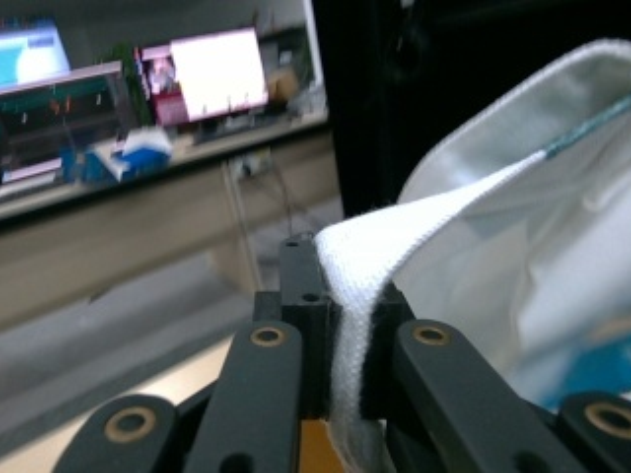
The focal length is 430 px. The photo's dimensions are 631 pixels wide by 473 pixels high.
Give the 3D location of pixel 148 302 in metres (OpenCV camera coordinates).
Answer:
(-0.874, 0.346, 2.187)

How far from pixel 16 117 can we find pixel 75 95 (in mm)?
262

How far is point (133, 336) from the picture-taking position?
6.254 feet

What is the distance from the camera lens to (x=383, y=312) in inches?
3.12

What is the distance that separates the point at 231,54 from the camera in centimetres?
213.2

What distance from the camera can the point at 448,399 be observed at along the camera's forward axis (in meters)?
0.06

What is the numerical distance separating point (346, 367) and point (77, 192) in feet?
5.22

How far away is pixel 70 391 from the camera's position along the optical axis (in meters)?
1.60

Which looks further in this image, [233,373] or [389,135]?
[389,135]

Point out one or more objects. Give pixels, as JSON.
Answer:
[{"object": "bag", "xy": [351, 296]}]

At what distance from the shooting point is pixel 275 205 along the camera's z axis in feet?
6.51

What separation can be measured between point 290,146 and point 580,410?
1.93 metres

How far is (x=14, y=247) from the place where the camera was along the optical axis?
1.38m

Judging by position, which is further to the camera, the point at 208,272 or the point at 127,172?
the point at 208,272

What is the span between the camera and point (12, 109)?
68.38 inches

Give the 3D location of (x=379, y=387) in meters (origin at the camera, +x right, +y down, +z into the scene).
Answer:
(0.012, 0.028, 0.080)

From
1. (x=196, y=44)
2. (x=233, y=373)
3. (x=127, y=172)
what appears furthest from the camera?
(x=196, y=44)

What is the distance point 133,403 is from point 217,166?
175.9cm
